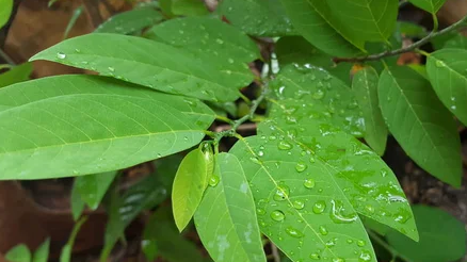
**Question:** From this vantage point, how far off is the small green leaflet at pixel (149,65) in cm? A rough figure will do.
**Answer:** About 22 centimeters.

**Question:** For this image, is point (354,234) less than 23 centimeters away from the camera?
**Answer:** Yes.

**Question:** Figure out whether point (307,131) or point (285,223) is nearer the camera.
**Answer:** Point (285,223).

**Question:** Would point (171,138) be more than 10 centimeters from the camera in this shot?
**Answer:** Yes.

